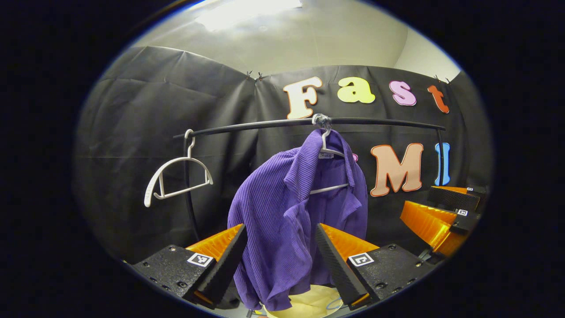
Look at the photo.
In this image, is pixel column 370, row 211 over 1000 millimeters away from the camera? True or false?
False.
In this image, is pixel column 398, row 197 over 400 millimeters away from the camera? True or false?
True.
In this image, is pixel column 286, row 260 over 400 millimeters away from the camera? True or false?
False.
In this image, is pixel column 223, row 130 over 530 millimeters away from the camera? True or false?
False.
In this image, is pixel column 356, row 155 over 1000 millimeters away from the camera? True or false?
False.
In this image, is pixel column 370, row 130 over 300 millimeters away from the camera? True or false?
True.
